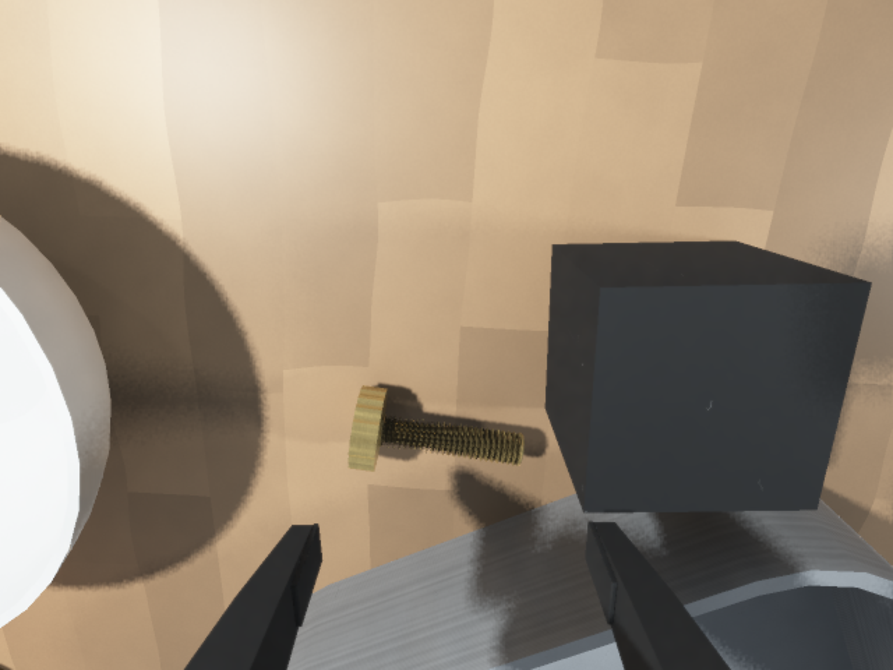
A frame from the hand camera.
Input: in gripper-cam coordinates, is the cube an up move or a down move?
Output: Up.
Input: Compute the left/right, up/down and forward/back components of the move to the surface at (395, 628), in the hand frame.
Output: 0.020 m left, 0.067 m down and 0.036 m forward.
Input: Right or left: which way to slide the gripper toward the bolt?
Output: Left.
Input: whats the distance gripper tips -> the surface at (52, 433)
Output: 0.161 m.
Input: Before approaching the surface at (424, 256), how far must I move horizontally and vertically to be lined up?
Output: 0.009 m left and 0.058 m up.
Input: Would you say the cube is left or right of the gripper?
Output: Right.
